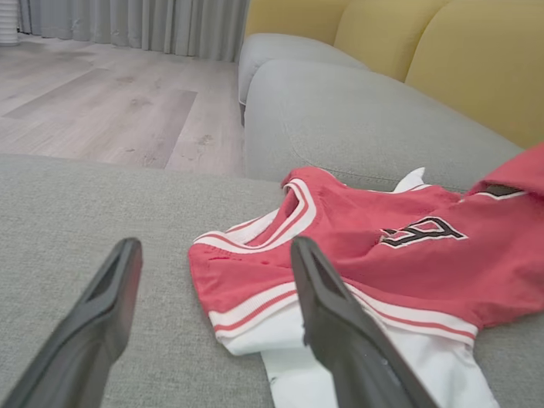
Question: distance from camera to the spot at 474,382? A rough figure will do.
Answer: 20 cm

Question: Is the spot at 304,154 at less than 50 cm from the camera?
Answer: No

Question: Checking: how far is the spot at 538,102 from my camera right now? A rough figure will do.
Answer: 94 cm

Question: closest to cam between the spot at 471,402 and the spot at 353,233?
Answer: The spot at 471,402

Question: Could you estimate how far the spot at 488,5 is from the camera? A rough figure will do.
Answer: 125 cm

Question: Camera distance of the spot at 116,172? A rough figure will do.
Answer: 38 cm

